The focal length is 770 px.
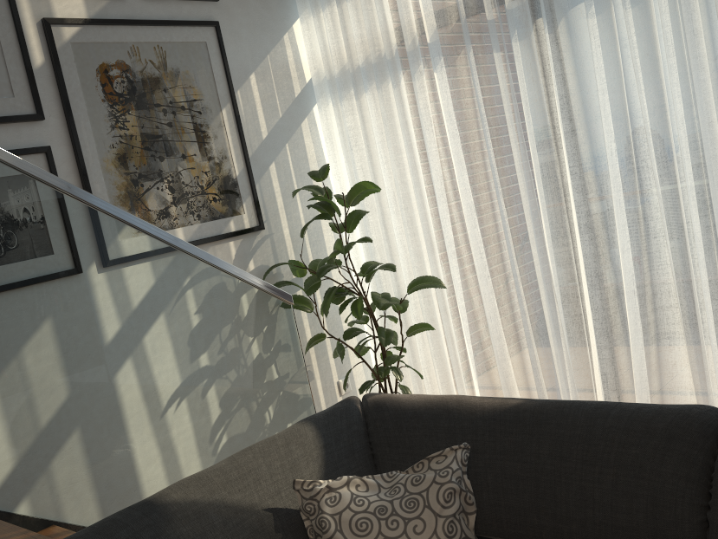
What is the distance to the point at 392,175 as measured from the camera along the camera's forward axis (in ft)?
12.2

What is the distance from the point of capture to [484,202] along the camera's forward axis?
11.5 ft

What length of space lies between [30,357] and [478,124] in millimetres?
2378

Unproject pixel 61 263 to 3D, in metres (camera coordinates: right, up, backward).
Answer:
(-0.68, 0.01, -1.73)

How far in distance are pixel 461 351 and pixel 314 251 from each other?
0.89 meters

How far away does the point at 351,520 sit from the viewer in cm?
160

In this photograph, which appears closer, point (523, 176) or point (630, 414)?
point (630, 414)

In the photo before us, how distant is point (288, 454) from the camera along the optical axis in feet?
5.96

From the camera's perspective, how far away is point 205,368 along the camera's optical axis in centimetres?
199

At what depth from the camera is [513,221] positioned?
11.2 ft

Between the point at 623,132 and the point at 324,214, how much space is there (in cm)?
130

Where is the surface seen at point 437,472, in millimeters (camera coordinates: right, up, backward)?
(168, -434, -1639)

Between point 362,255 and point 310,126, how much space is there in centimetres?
72

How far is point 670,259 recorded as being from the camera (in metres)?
2.93

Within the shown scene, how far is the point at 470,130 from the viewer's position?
11.3ft

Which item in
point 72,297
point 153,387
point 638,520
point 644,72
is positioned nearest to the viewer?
point 638,520

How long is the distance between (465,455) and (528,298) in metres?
1.89

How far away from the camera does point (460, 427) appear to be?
179 cm

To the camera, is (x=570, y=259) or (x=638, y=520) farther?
(x=570, y=259)

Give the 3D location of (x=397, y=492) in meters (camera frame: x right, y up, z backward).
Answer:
(0.08, -0.48, -1.64)

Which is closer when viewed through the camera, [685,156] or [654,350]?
[685,156]

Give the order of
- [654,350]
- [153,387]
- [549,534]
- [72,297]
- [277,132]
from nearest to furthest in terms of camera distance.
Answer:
[549,534] < [72,297] < [153,387] < [654,350] < [277,132]

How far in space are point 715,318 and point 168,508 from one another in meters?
2.19
